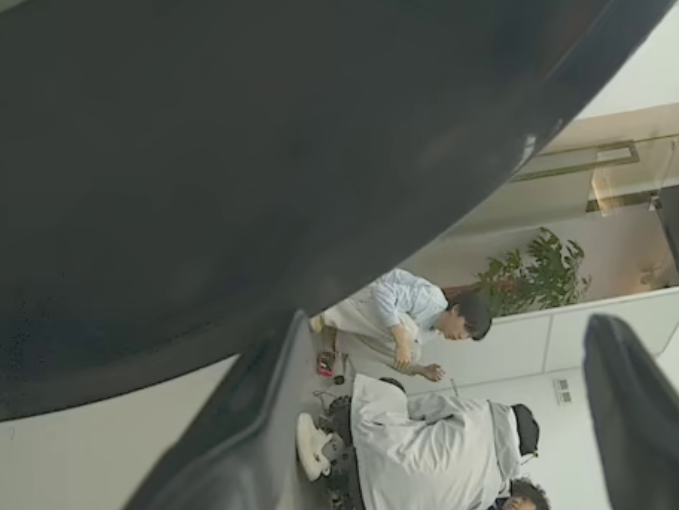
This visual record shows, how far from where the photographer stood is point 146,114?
14.8 centimetres

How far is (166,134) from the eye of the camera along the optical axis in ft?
0.485

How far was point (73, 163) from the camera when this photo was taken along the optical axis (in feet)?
0.501

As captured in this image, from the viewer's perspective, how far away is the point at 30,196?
155 millimetres

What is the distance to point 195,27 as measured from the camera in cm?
14.8
